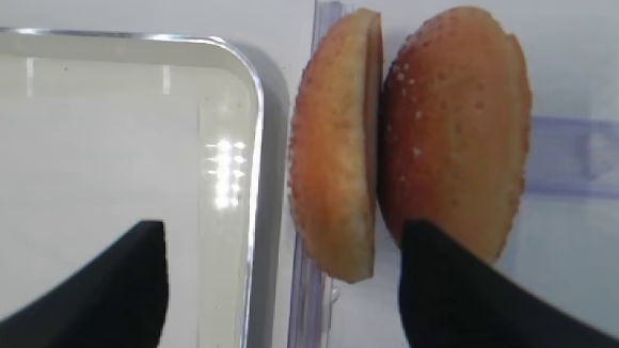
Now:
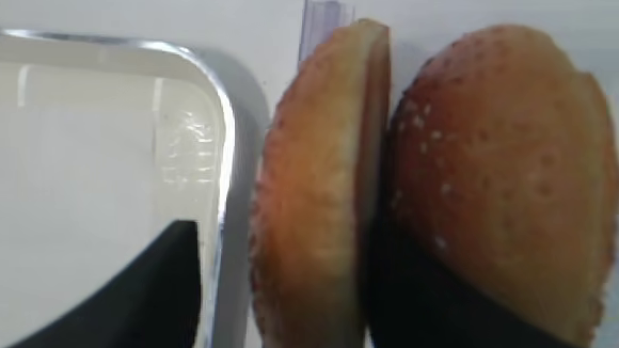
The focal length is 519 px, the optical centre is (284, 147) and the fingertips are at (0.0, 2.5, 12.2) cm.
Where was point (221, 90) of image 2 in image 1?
[252, 71]
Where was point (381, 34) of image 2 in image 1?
[375, 17]
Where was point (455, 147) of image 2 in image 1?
[423, 87]
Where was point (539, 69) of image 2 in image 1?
[477, 31]
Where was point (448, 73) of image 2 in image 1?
[420, 41]
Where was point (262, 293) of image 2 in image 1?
[301, 198]
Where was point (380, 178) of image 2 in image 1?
[376, 120]
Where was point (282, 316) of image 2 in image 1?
[316, 209]
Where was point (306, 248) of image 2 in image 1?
[333, 157]
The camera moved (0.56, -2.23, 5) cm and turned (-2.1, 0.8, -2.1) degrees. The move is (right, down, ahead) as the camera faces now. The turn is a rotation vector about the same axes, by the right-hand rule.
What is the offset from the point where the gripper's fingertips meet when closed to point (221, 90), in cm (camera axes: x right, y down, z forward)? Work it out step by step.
In image 1: (252, 71)
Lens distortion: small
Without the rotation = (252, 71) rotated by (2.1, -0.8, 2.1) degrees = (248, 50)
Disparity in y = 50 - 90 = -40 px
Pixels from centre = 50 - 147 = -97 px
Depth = (focal length · move down - pixels from centre · move ahead) / disparity = (519 · (-2.23) - (-97) · 5) / (-40) = (-1157.37 - (-485)) / (-40) = -672.37 / (-40) = 16.8 cm
Right of the camera = (x - centre x) · depth / focal length = (221 - 284) · 16.8 / 519 = -2.0 cm
Down from the camera = (y - centre y) · depth / focal length = (90 - 147) · 16.8 / 519 = -1.8 cm
Offset = (right, down, depth) - fingertips = (-2.0, -1.8, 16.8) - (0.0, 2.5, 12.2) = (-2.0, -4.3, 4.6) cm
Between the fingers? no
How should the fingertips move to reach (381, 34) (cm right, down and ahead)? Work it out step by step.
In image 1: (375, 17)
Lens distortion: small
Without the rotation = (375, 17) rotated by (2.1, -0.8, 2.1) degrees = (373, 0)
Disparity in y = 0 - 34 = -34 px
Pixels from centre = 0 - 147 = -147 px
Depth = (focal length · move down - pixels from centre · move ahead) / disparity = (519 · (-2.23) - (-147) · 5) / (-34) = (-1157.37 - (-735)) / (-34) = -422.37 / (-34) = 12.4 cm
Right of the camera = (x - centre x) · depth / focal length = (381 - 284) · 12.4 / 519 = 2.3 cm
Down from the camera = (y - centre y) · depth / focal length = (34 - 147) · 12.4 / 519 = -2.7 cm
Offset = (right, down, depth) - fingertips = (2.3, -2.7, 12.4) - (0.0, 2.5, 12.2) = (2.3, -5.2, 0.2) cm
Between the fingers? no
